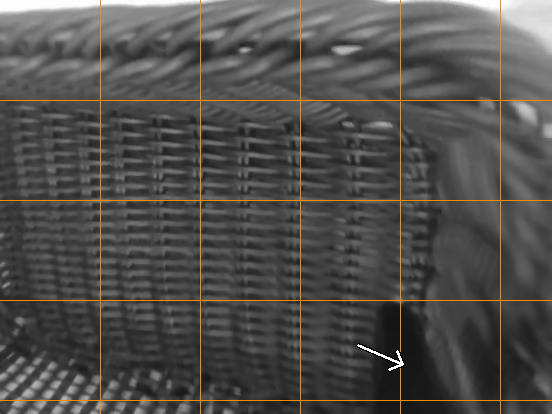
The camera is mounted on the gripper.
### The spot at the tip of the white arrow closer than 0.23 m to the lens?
Yes

